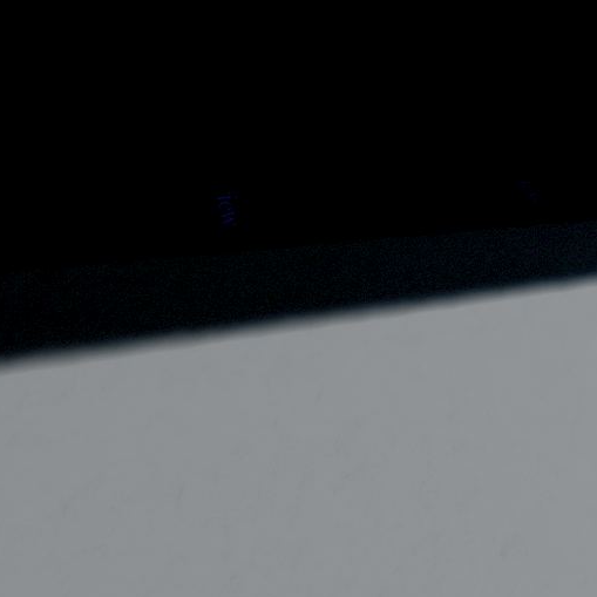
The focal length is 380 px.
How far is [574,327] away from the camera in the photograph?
8.41ft

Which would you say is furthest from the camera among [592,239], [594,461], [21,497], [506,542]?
[592,239]

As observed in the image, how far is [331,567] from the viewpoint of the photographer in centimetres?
175

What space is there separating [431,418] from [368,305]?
0.73 meters

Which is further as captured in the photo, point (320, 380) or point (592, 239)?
point (592, 239)

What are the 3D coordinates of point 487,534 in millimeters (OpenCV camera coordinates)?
(932, 1157, 1909)

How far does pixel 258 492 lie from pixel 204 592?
1.35 feet

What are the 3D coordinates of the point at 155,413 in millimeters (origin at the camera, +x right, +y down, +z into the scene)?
(-703, 564, 1905)

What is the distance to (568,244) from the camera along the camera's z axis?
294 centimetres

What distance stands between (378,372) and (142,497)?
132 centimetres

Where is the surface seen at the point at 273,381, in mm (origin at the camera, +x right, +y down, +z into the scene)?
(-131, 449, 2073)

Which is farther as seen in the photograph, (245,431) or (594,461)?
(594,461)

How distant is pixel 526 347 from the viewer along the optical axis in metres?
2.43

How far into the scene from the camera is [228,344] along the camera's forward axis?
212 centimetres

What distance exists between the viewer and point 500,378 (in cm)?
230

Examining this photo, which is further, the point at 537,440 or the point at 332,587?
the point at 537,440

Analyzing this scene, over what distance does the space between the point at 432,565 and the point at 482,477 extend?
0.50 meters

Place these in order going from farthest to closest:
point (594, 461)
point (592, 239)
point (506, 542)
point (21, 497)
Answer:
point (592, 239) > point (594, 461) > point (506, 542) > point (21, 497)

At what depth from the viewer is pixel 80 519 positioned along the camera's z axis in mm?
1678

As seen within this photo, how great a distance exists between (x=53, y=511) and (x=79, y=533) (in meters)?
0.15

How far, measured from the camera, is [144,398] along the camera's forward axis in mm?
1941

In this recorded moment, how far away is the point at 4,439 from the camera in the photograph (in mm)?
1767

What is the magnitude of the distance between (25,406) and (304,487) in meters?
1.38
